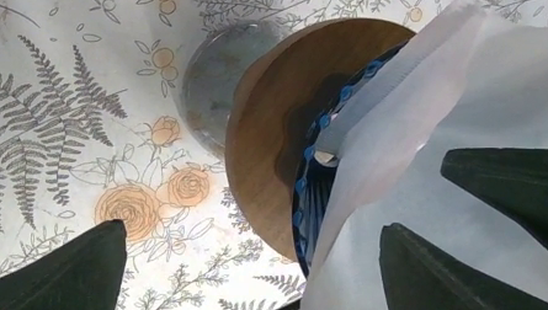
Seen from the camera, the blue wood-ringed dripper seen at [278, 145] lies at a depth of 19.4 cm.
Seen from the camera, the white paper filter cone seen at [525, 133] lies at a depth of 14.6 cm.
The camera sees the surface at [261, 46] at a depth of 32.9 cm.
The scene depth at the coffee filter seen at [500, 108] is 13.8 cm.
Of the surface at [315, 39] and the surface at [143, 124], nearest the camera position is the surface at [315, 39].
The surface at [177, 250] is farther from the camera than the surface at [376, 76] by 20.8 cm.
The z-distance from the camera to the surface at [141, 73] is 30.9 cm.
The surface at [31, 282] appears at a camera distance of 9.5 cm.
